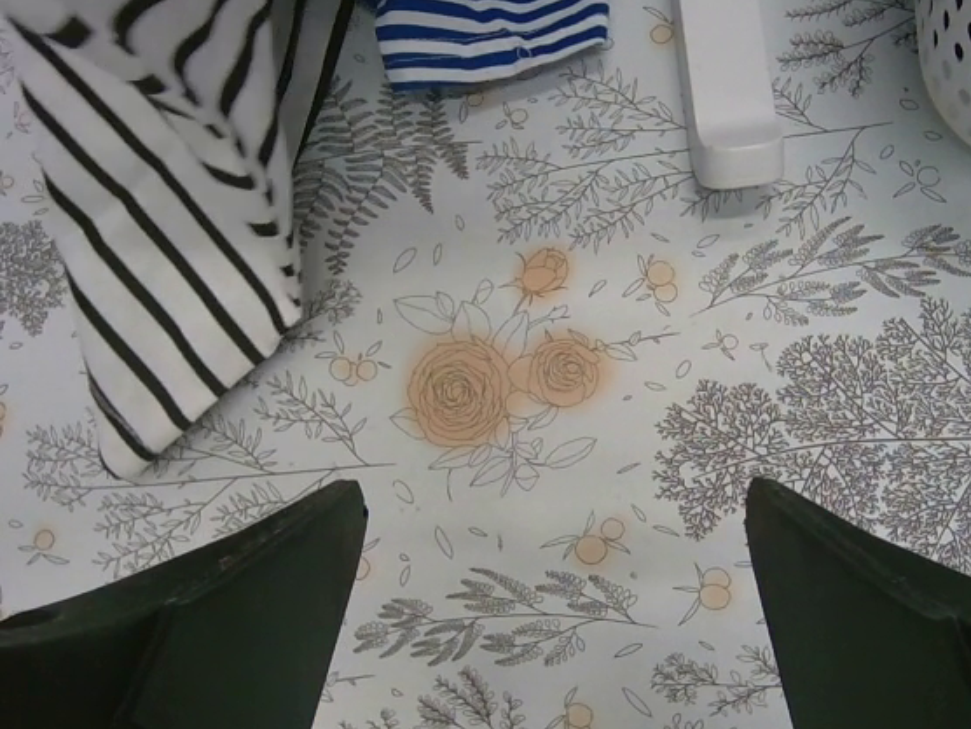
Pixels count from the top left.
Suppose a fan blew on the black-and-white striped garment @ (177, 315) from the side that faces away from the centre of the picture. Which way would it get pushed, right or left? Answer in JSON.

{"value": "right"}

Which way should the black-and-white striped garment @ (177, 315) slide to get closer to the centre of the photo, right or left? Answer in JSON.

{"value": "right"}

